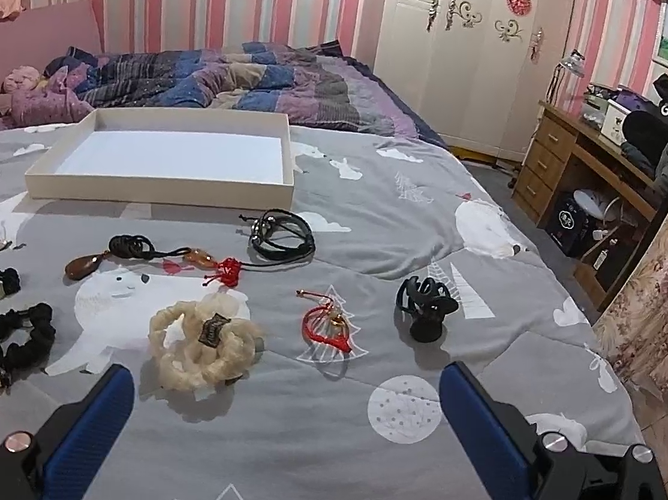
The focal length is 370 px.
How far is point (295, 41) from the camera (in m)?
2.64
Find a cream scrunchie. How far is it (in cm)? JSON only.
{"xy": [188, 364], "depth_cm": 24.5}
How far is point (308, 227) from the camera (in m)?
0.38
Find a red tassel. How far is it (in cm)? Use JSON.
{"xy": [228, 269], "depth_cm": 31.7}
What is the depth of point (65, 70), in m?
1.30
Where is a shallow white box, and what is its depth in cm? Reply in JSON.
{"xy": [149, 155], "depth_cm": 47.9}
